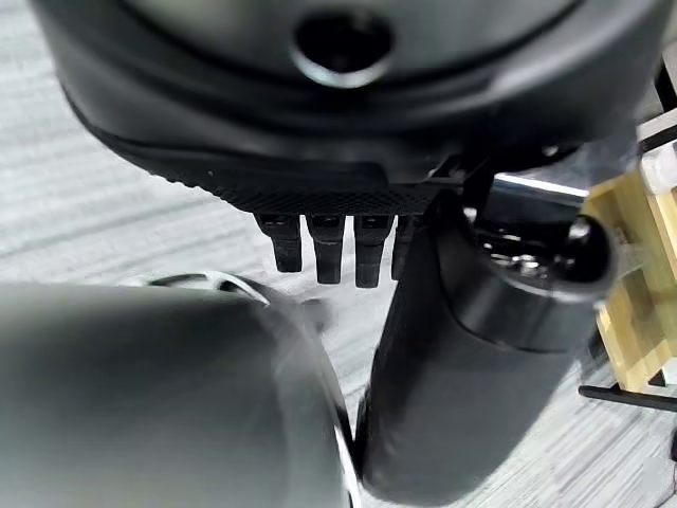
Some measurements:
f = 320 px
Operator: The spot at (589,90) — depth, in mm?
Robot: Depth: 45 mm.
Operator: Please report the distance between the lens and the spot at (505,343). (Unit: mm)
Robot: About 54 mm from the camera.
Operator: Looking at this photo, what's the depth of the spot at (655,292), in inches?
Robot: About 29.5 in.
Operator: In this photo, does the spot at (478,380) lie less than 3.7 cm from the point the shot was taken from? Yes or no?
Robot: No.
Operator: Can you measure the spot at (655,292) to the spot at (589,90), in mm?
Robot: Estimated: 979 mm.
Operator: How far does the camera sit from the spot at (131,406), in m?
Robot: That's 0.069 m.
